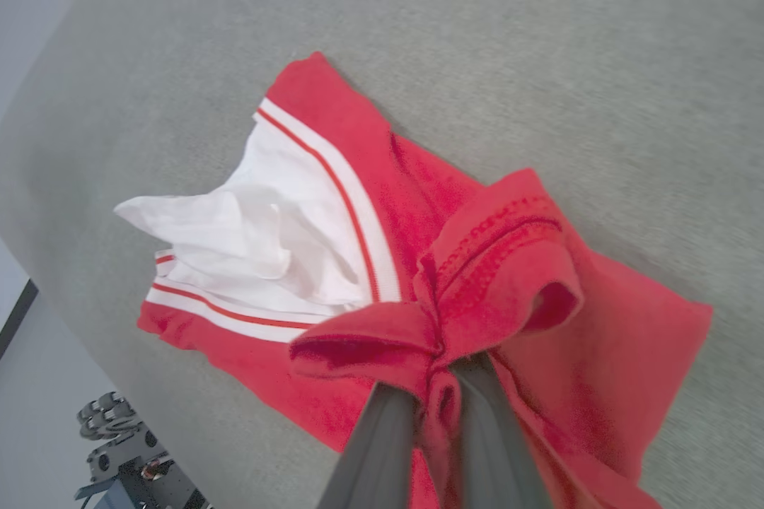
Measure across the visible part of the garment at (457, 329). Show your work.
Real size ≈ 25.5 cm
Edge pixels: (230, 178), (643, 452)
Apparent size = √((643 − 230)² + (452 − 178)²) = 496 px
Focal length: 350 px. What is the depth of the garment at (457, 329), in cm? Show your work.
Depth = focal length × real size ÷ apparent size = 350 × 25.5 ÷ 496 = 18.0 cm
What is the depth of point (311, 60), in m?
0.22
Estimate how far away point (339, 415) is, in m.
0.18
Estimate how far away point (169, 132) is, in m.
0.26
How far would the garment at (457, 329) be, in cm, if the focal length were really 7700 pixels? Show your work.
Depth = focal length × real size ÷ apparent size = 7700 × 25.5 ÷ 496 = 395.9 cm
